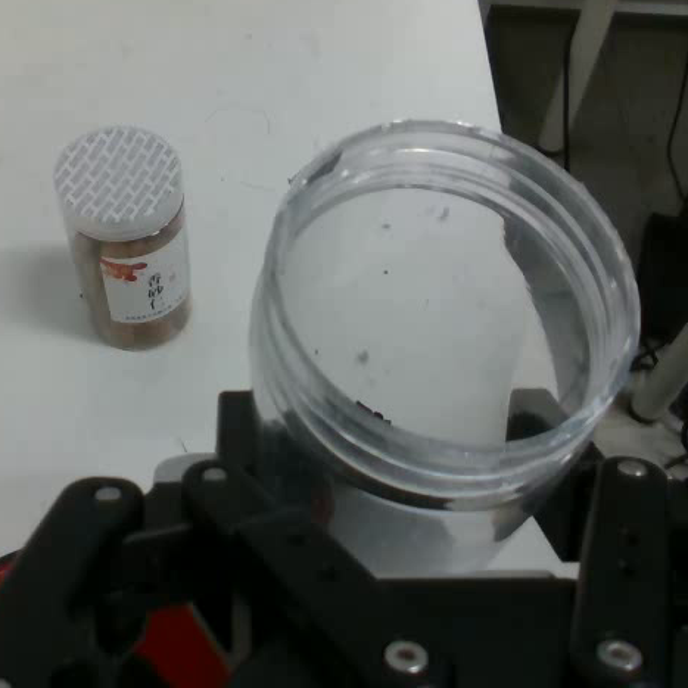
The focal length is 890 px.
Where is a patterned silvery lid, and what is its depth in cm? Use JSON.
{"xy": [117, 176], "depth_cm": 44.4}
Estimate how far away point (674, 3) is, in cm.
115.6
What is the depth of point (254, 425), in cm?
17.2
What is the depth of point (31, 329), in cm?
53.3
